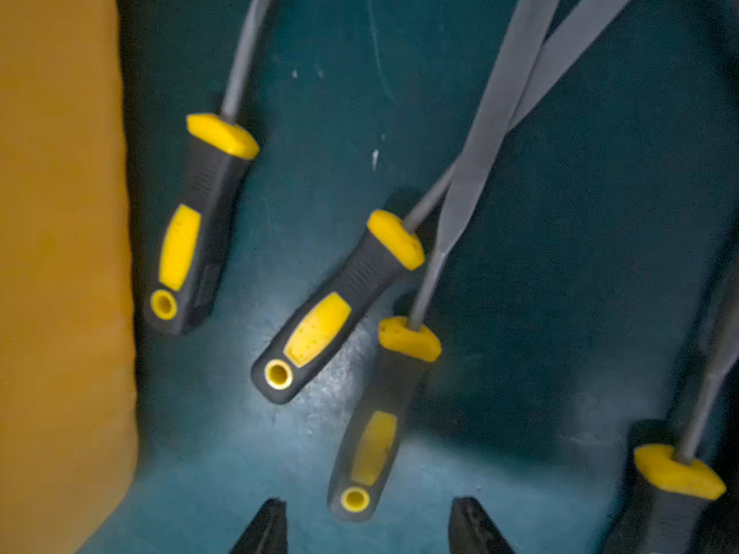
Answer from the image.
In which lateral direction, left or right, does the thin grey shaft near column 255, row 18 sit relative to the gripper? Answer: left
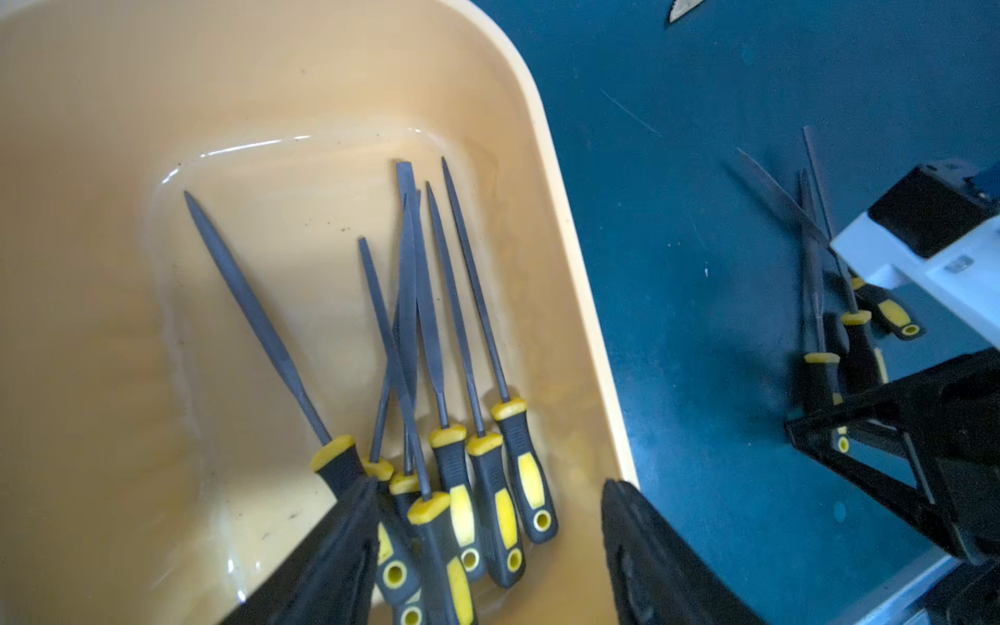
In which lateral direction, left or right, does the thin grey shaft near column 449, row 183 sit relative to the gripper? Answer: left
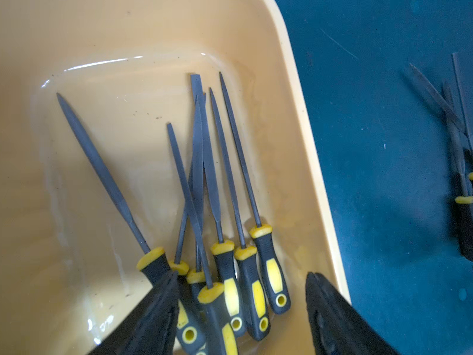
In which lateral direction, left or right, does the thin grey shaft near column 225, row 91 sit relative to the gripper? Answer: left
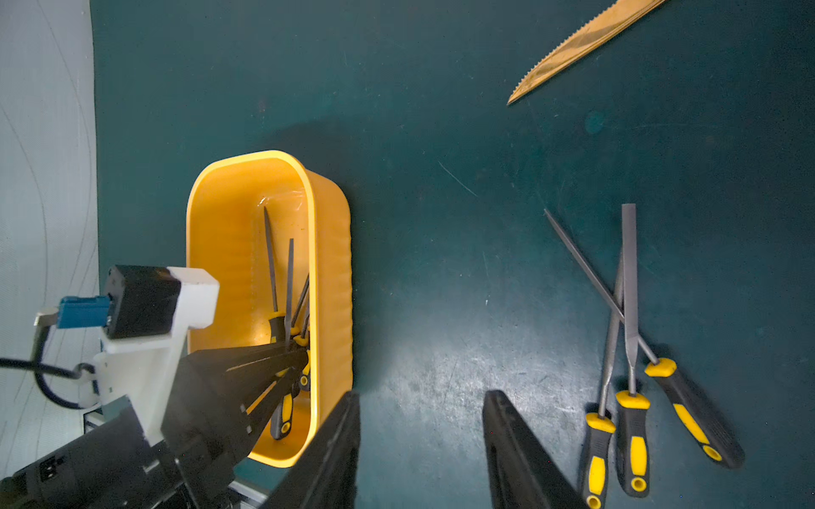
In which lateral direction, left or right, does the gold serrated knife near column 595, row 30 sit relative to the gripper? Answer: right
